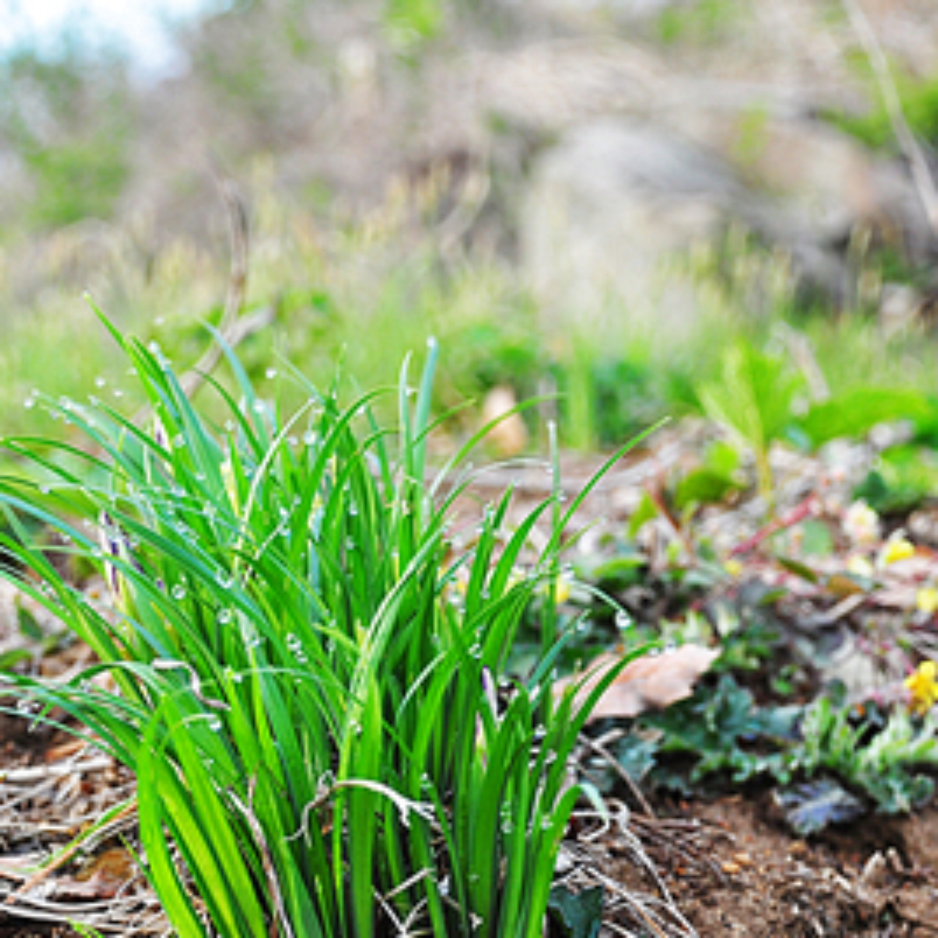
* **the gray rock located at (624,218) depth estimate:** 194.5 cm
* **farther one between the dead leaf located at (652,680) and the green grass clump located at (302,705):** the dead leaf
